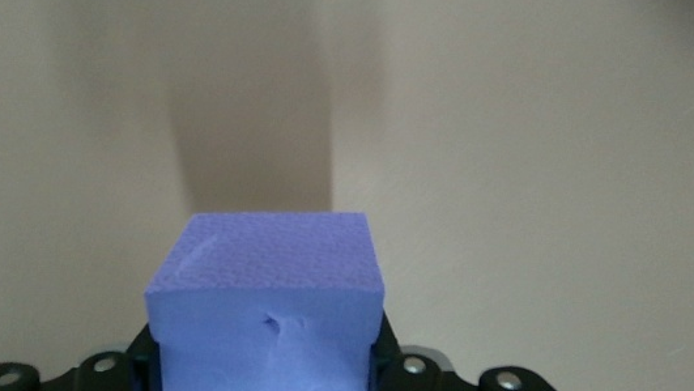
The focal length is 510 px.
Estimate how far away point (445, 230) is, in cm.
23.8
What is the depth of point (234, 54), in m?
0.225
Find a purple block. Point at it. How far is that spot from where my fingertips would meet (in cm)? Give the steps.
Where the fingertips would meet: pixel (272, 337), depth ~ 16.4 cm
Purple block: pixel (264, 302), depth ~ 12.2 cm
Forward = object depth - fingertip depth = 12.2 - 16.4 = -4.2 cm
Right of the fingertips ~ 0.1 cm
Down from the fingertips ~ -2.4 cm
Straight-line distance = sqrt(forward**2 + right**2 + down**2) = sqrt((-4.2)**2 + 0.1**2 + (-2.4)**2) = 4.8 cm
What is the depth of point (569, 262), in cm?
24.1
